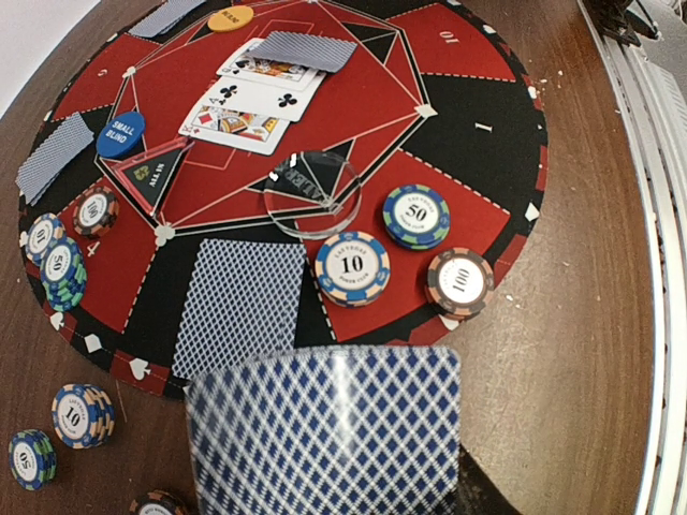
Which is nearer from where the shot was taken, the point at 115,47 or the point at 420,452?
the point at 420,452

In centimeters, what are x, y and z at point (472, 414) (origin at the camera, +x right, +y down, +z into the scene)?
(6.6, 8.1, 18.2)

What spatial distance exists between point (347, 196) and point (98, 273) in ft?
0.586

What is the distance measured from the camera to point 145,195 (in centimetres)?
22.2

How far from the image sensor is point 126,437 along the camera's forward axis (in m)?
0.174

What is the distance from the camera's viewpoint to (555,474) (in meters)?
0.167

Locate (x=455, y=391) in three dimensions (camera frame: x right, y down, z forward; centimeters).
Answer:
(2.0, 2.4, 6.7)

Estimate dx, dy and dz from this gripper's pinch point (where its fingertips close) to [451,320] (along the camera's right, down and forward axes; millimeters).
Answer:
(54, -24, 105)

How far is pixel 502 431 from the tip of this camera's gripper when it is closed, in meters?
0.125

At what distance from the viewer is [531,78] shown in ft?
0.891

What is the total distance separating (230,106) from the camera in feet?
0.816

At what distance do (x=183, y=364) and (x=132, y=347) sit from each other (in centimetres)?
4.0

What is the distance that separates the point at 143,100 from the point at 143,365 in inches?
8.99

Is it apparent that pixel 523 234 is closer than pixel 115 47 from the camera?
Yes

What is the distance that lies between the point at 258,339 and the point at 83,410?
121 millimetres

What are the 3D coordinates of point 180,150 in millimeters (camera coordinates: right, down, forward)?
(-127, -86, 236)

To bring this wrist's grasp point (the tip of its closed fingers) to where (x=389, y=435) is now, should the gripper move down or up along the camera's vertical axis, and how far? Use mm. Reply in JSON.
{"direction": "up", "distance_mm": 23}

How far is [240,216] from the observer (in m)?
0.220

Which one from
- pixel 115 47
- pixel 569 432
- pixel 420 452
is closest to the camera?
pixel 420 452

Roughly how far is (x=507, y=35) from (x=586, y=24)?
0.528ft

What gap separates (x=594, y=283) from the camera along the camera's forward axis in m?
0.207

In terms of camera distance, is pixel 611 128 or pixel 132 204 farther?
pixel 611 128

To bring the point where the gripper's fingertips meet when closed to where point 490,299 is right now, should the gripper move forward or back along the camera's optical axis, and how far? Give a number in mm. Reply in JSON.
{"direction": "forward", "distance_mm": 99}

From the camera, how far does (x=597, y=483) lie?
0.163 m

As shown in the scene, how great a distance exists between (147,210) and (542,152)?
0.290 metres

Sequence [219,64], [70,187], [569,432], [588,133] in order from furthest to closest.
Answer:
[219,64] → [588,133] → [70,187] → [569,432]

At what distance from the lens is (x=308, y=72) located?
0.850ft
